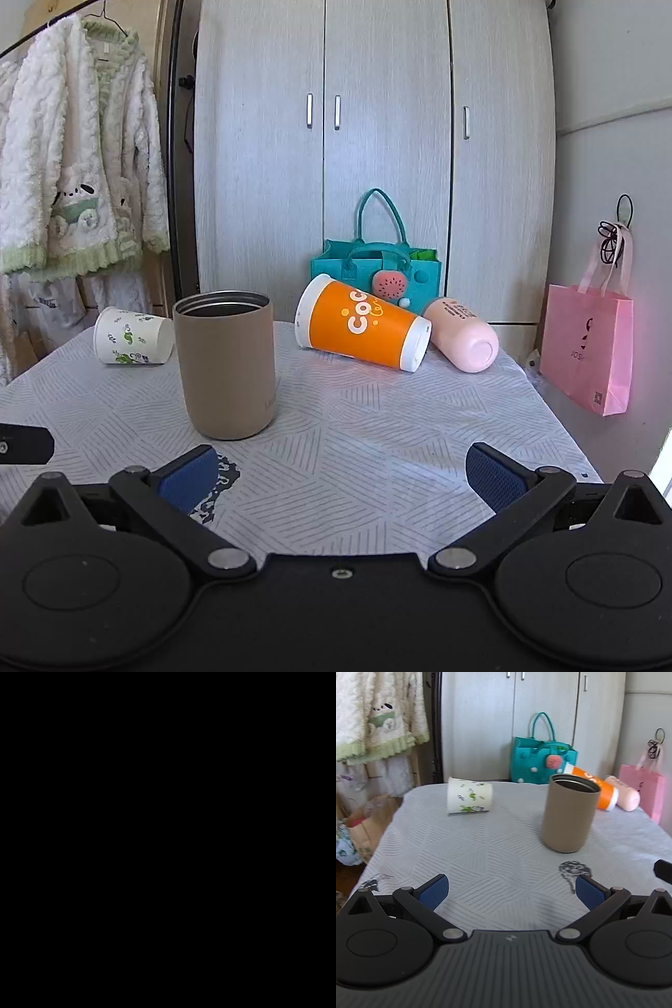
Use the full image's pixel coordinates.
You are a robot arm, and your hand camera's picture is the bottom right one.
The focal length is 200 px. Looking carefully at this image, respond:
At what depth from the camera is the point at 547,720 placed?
2.781ft

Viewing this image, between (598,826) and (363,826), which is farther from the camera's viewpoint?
(363,826)

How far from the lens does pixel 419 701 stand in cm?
65.5

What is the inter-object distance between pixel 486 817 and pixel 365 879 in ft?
0.768

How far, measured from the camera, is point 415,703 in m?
0.652

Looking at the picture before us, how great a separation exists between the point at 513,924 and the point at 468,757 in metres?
0.896

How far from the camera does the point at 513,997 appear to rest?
0.121 feet

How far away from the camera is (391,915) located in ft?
0.280

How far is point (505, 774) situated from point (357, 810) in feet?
2.785

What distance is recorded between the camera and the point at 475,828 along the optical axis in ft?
1.097

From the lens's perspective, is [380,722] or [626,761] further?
[626,761]

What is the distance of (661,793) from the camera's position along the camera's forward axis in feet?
2.271

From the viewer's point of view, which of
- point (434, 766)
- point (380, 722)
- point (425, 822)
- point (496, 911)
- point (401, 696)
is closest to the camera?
point (496, 911)

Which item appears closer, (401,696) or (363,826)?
(401,696)

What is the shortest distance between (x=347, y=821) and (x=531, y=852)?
3.271 ft

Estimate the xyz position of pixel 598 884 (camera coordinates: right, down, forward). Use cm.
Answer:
(5.8, 2.9, 11.2)

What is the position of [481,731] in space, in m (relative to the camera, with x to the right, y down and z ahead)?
(-0.110, -0.521, 0.848)

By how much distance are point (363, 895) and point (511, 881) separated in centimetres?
18.4

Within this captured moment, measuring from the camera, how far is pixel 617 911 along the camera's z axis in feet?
0.238

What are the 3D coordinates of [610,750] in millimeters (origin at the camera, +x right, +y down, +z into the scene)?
(665, -552, 1024)

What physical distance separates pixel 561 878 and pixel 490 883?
0.093m

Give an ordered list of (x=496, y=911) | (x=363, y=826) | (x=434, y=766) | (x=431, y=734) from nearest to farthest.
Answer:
1. (x=496, y=911)
2. (x=363, y=826)
3. (x=431, y=734)
4. (x=434, y=766)

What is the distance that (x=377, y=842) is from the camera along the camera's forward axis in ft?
2.728
